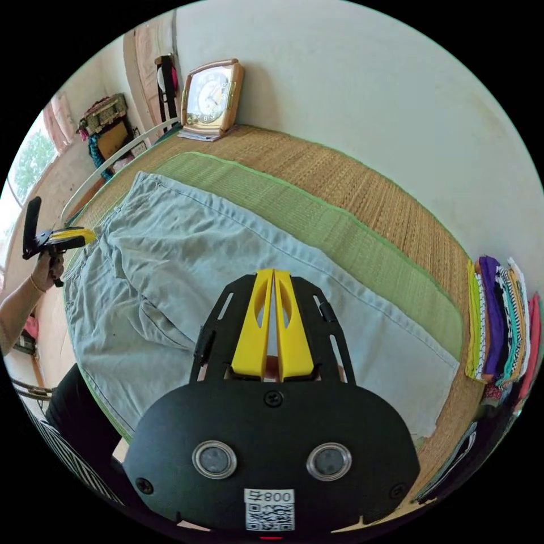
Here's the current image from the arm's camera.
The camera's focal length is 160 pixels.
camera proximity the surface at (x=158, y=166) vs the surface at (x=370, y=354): The surface at (x=370, y=354).
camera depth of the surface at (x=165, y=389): 19.2 centimetres.
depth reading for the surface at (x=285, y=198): 34.8 centimetres.
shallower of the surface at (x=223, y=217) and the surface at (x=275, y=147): The surface at (x=223, y=217).
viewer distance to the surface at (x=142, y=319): 20.6 centimetres.
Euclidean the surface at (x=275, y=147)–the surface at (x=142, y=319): 60.7 centimetres.
